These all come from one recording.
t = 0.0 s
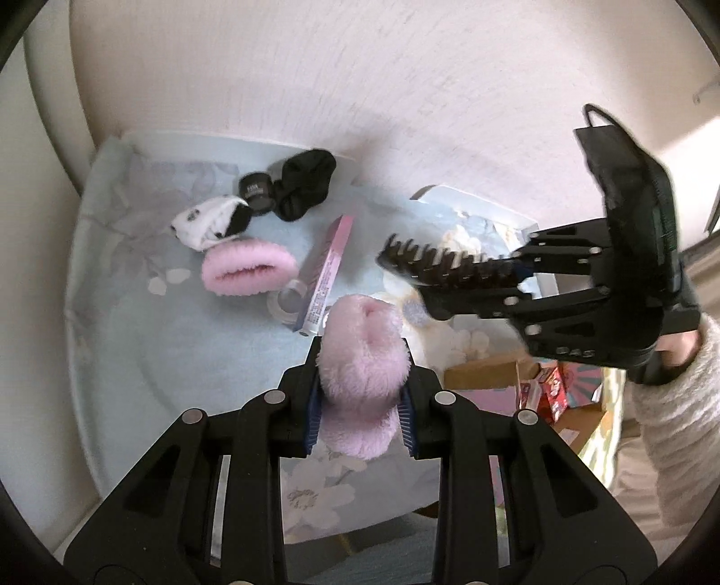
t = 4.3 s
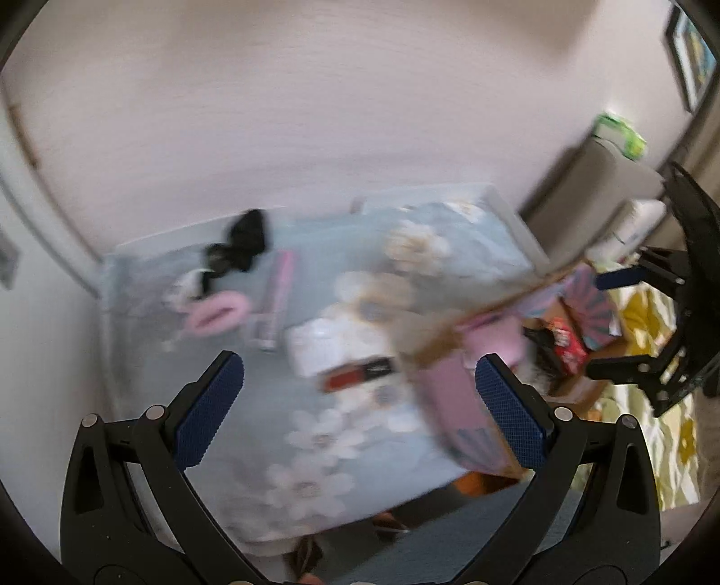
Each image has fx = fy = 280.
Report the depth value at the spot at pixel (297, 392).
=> about 29.1 cm
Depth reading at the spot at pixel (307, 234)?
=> about 40.7 cm
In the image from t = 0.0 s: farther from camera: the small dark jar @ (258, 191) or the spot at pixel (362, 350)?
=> the small dark jar @ (258, 191)
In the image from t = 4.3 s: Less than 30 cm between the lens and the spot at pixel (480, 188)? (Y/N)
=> N
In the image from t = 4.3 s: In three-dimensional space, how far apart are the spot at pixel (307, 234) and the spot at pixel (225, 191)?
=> about 13.9 cm
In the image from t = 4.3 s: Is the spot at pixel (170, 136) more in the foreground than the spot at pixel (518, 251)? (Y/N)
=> Y
